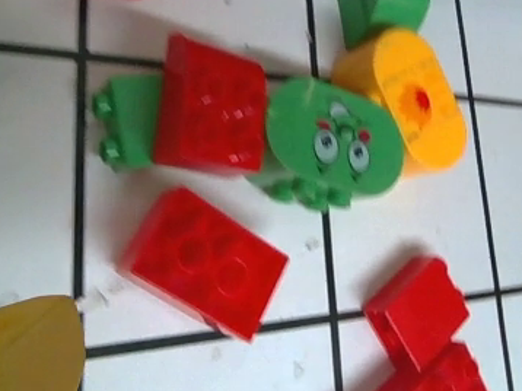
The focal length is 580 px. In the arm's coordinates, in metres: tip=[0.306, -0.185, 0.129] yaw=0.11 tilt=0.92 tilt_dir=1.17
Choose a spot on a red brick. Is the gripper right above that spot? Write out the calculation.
Red brick: pixel (206, 263)
Going straight down, the gripper lands at: (105, 310)
Error right in the picture ≈ 0.025 m
Error up in the picture ≈ 0.015 m
Picture right, in the arm's axes = (cos(yaw), sin(yaw)) = (cos(0.11), sin(0.11)) = (0.994, 0.110)
Picture up, in the arm's axes = (-sin(yaw), cos(yaw)) = (-0.110, 0.994)
Move = error right × picture right + error up × picture up = 0.025 × (0.994, 0.110) + 0.015 × (-0.110, 0.994) = (0.023, 0.018) m
New position = tip + move = (0.306, -0.185) + (0.023, 0.018) = (0.329, -0.167) m
Distance to move = √(0.023² + 0.018²) = 0.029 m
Lined up (within 0.02 m)? 0.029 ≥ 0.02, so no
